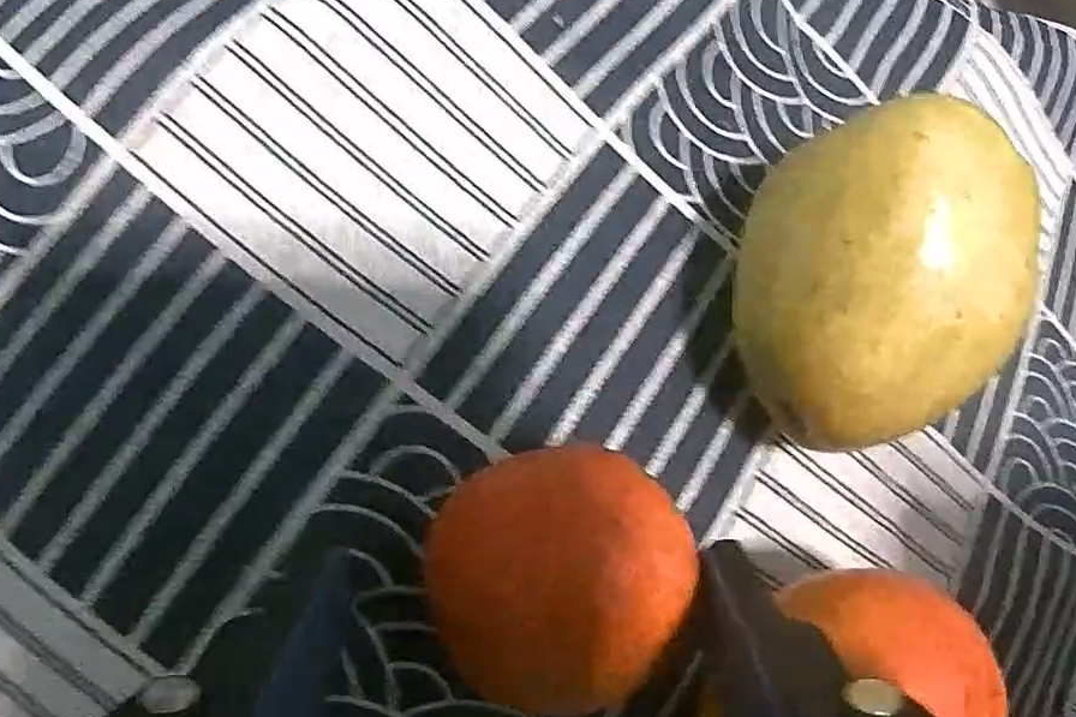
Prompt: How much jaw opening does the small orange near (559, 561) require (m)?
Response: 0.042 m

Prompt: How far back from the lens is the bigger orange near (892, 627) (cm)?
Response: 10.5 cm

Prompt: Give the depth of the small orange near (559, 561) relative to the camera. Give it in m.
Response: 0.102 m

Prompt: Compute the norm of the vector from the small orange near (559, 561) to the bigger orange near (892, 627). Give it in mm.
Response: 58 mm

